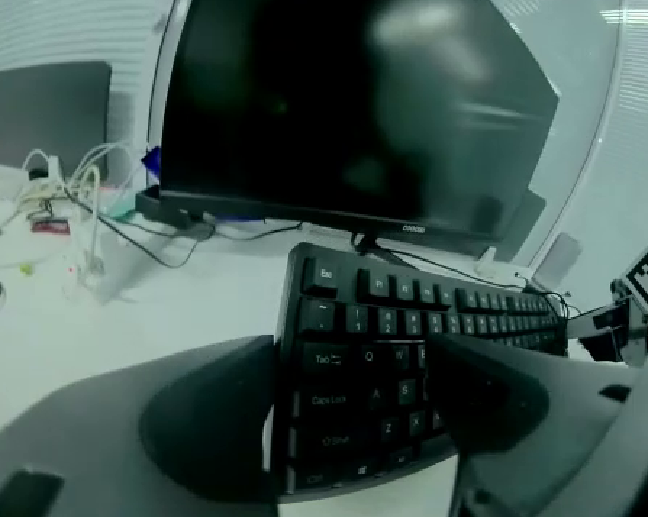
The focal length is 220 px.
- Need depth of pixel (352, 212) from the camera. (in centimetres) Format: JSON
- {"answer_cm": 24.4}
- Need depth of pixel (177, 223) from the camera. (in centimetres) Format: JSON
- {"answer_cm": 27.2}
- Need depth of pixel (441, 226) from the camera. (in centimetres) Format: JSON
- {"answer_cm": 30.5}
